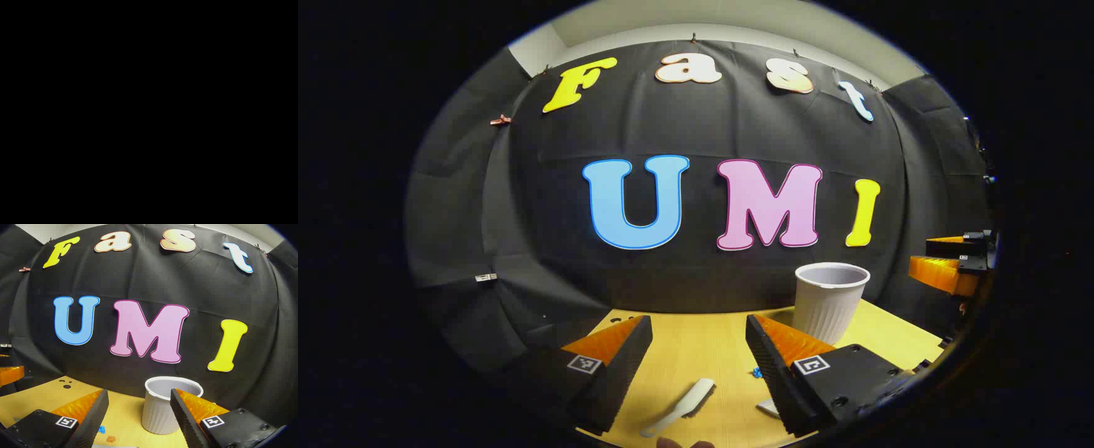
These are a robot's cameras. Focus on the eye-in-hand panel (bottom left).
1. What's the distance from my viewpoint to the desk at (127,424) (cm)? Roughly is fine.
~40 centimeters
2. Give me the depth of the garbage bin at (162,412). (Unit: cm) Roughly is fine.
~31 centimeters
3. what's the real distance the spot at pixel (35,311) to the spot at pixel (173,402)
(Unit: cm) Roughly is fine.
~94 centimeters
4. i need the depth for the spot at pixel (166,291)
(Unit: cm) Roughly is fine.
~49 centimeters
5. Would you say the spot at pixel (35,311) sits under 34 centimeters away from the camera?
no
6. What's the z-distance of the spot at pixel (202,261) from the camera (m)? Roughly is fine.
~0.44 meters
